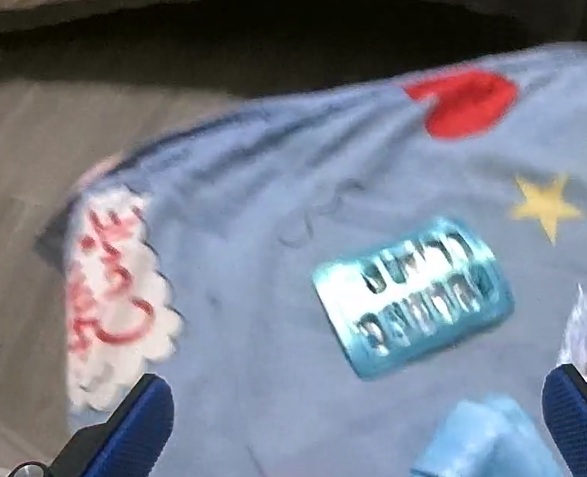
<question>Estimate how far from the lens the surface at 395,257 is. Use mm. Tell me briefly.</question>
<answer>The surface at 395,257 sits 256 millimetres from the camera.</answer>
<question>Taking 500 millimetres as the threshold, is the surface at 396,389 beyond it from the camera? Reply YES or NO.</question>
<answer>NO.</answer>
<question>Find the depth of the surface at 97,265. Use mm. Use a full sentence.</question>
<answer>The surface at 97,265 appears at a camera distance of 285 millimetres.</answer>
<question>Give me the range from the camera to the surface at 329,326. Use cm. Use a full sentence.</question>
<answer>The distance between the lens and the surface at 329,326 is 24.5 centimetres.</answer>
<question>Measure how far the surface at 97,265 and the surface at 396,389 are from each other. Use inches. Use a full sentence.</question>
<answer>In the real scene, the surface at 97,265 and the surface at 396,389 are separated by 7.9 inches, point to point.</answer>
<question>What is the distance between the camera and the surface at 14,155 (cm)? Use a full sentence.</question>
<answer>Measured from the camera, the surface at 14,155 is 76.6 centimetres away.</answer>
